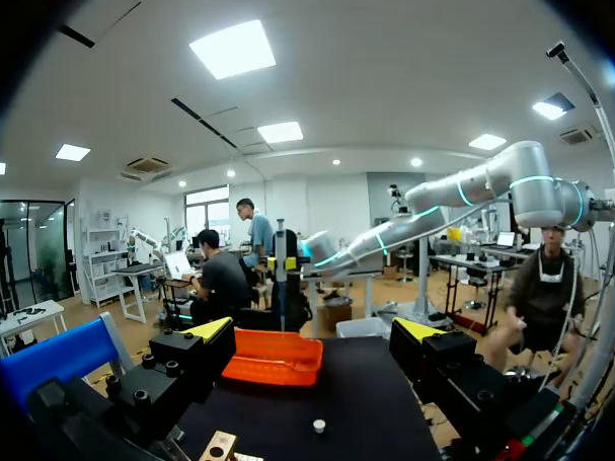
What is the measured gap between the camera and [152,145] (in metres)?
2.492

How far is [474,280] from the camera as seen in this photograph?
7.107ft

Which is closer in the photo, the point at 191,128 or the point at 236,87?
the point at 236,87

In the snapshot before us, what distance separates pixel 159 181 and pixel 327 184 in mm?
4195

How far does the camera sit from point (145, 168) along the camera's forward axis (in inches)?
128.20

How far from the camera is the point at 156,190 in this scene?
4796 millimetres

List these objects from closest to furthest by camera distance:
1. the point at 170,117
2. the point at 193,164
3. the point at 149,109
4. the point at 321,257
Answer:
the point at 321,257
the point at 149,109
the point at 170,117
the point at 193,164

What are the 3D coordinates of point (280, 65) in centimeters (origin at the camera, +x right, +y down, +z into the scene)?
(-25.8, -152.9, 154.2)

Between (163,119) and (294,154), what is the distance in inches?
94.43

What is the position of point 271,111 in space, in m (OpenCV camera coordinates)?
(-0.467, -1.518, 2.424)

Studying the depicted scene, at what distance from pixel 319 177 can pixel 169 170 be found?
3.629 meters

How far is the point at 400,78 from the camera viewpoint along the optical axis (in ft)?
5.485

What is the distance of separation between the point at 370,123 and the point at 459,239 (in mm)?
2834

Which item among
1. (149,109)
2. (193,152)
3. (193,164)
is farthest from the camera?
(193,164)

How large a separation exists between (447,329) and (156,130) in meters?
4.273

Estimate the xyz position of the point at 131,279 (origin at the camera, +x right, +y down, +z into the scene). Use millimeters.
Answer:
(-3931, 1007, 3500)

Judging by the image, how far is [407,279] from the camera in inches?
161.01

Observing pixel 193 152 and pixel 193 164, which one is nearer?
pixel 193 152

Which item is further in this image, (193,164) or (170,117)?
(193,164)

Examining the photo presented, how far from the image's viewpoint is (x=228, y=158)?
386.2cm

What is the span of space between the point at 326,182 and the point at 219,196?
296.1cm

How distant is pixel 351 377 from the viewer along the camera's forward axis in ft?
1.491

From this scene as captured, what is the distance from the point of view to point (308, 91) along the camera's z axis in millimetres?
2036
